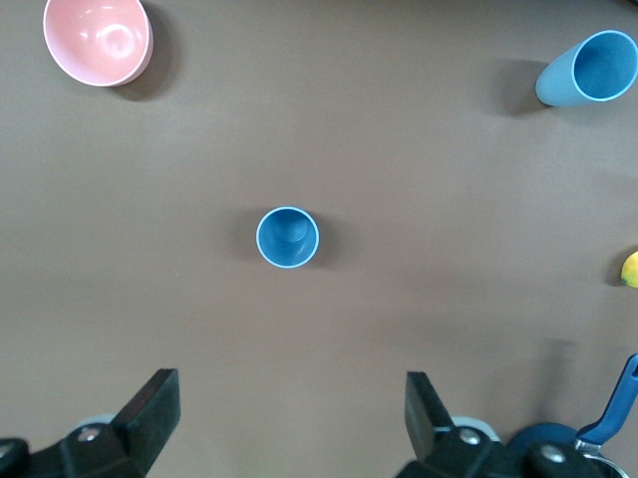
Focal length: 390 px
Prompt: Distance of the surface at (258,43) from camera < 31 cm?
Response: No.

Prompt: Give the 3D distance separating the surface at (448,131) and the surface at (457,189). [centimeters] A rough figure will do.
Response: 9 cm.

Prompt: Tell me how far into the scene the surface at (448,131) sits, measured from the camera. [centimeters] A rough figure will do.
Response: 56 cm.

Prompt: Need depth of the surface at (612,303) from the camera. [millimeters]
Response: 611 mm.

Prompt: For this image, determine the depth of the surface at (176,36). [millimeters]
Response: 543 mm.

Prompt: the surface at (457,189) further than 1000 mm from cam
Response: No.

